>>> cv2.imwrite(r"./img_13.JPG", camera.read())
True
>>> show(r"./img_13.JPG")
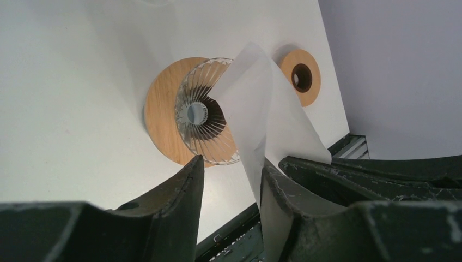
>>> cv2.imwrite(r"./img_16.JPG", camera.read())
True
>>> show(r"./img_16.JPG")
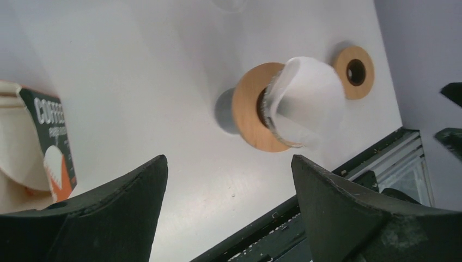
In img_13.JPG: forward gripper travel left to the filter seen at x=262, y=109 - 2.0 cm
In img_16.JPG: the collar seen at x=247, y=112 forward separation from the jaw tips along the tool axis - 12.8 cm
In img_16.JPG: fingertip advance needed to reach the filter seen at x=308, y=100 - 10.2 cm
